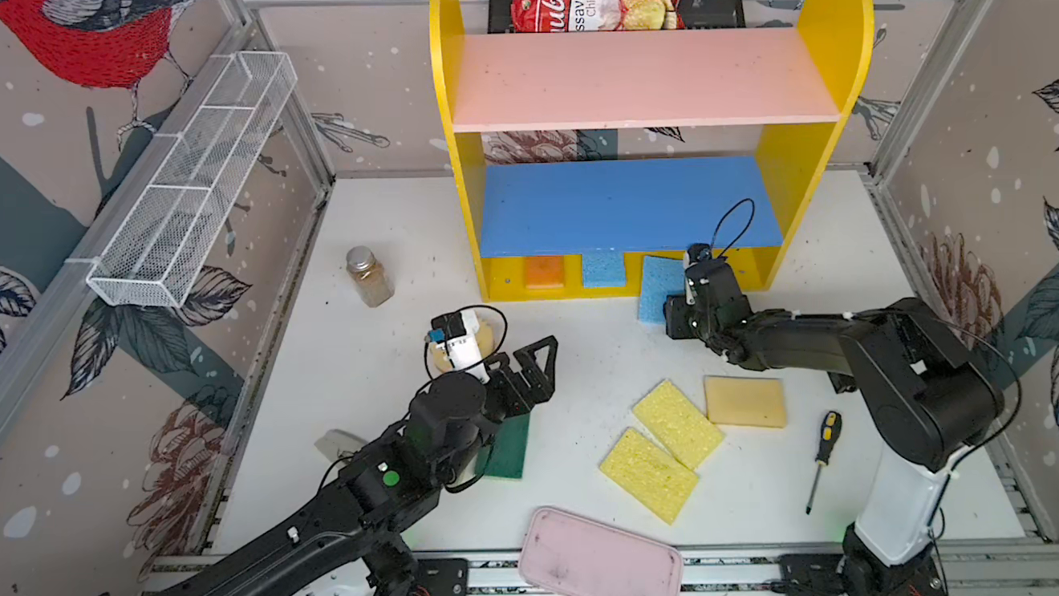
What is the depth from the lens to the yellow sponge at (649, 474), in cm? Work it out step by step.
Edges: (611, 444), (687, 503)
Physical span ~ 12.9 cm
Span in the image = sqrt((687 - 611)**2 + (503 - 444)**2) = 96 px
Focal length ~ 580 px
Depth = focal length * physical span / span in the image = 580 * 12.9 / 96 = 77.9 cm
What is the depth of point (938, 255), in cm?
109.5
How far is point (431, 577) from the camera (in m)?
0.757
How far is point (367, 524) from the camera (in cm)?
53.5
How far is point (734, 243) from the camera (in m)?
0.872
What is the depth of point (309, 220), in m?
1.219
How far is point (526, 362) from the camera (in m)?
0.678
